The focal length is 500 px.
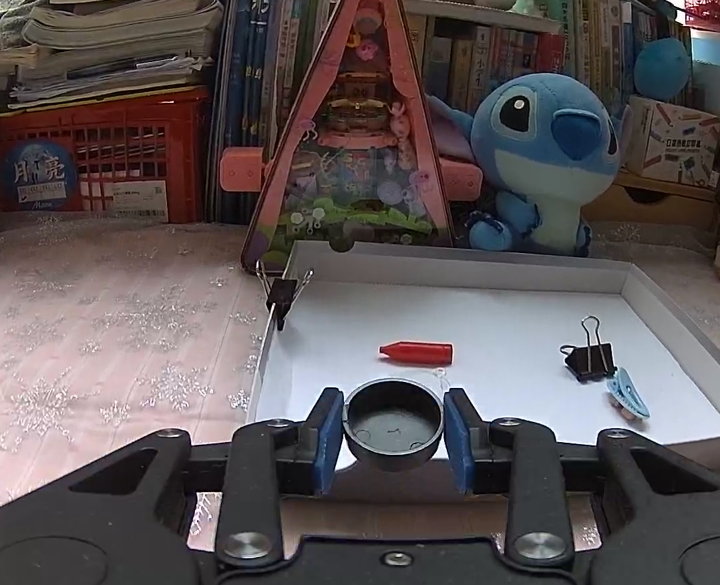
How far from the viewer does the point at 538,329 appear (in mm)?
359

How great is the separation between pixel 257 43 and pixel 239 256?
0.203m

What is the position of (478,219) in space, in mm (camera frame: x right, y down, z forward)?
(99, -61, 406)

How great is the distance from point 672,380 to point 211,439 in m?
0.308

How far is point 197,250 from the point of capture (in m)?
0.433

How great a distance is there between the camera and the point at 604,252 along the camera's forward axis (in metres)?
0.489

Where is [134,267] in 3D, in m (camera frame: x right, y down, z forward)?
(-0.192, -0.020, 0.394)

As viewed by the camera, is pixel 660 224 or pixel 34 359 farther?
pixel 660 224

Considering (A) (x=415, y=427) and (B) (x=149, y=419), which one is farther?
(B) (x=149, y=419)

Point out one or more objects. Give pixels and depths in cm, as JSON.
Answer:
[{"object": "black cap", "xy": [394, 424], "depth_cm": 15.9}, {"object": "table", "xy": [67, 340], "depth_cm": 29.8}, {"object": "white tray", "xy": [677, 334], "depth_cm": 33.1}, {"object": "red crayon", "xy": [417, 352], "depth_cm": 30.9}, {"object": "black clip", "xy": [591, 357], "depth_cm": 30.8}, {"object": "blue peg", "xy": [628, 394], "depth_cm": 27.6}]

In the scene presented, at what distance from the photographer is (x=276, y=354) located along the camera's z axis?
0.289 metres

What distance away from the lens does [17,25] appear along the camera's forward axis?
36.7 centimetres

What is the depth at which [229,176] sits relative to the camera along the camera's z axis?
41.5 cm

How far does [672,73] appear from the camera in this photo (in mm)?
463

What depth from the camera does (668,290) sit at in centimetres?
44.0

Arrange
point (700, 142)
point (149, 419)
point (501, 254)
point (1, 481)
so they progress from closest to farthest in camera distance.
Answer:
point (1, 481)
point (149, 419)
point (501, 254)
point (700, 142)

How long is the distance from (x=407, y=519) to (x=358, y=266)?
0.231 m

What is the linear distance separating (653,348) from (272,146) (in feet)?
1.259
